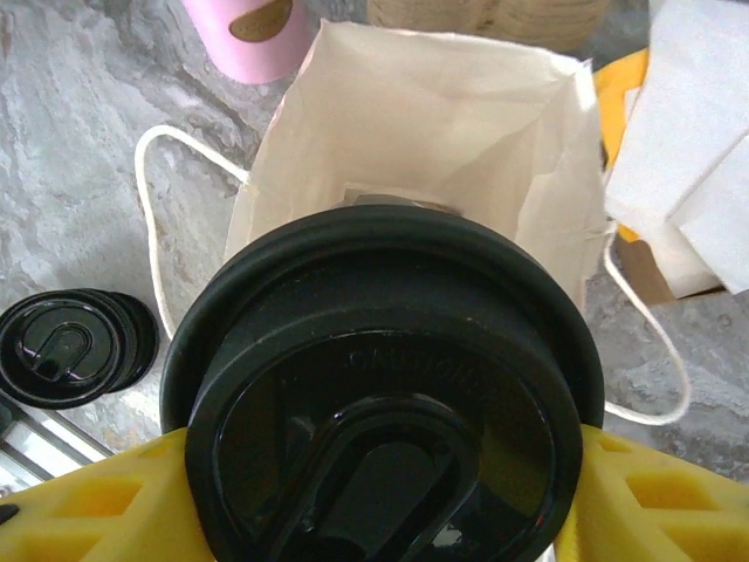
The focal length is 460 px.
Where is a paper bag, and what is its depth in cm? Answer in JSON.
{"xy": [476, 128], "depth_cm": 24.8}
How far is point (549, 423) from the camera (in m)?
0.075
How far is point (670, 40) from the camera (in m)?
0.399
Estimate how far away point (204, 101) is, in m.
0.456
